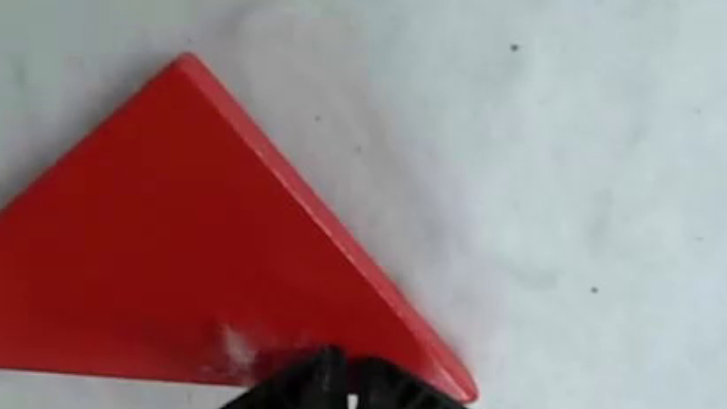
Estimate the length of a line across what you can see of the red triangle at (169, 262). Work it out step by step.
Actual size ≈ 4.8 cm
Edges: (161, 379), (185, 56)
Apparent size = √((185 − 161)² + (379 − 56)²) = 324 px
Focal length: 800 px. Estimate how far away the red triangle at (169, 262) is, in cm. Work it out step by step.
Depth = focal length × actual size ÷ apparent size = 800 × 4.8 ÷ 324 = 11.9 cm
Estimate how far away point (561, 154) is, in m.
0.121
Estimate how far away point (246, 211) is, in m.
0.111
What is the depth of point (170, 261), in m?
0.114
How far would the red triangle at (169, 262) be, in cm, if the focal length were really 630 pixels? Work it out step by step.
Depth = focal length × actual size ÷ apparent size = 630 × 4.8 ÷ 324 = 9.3 cm
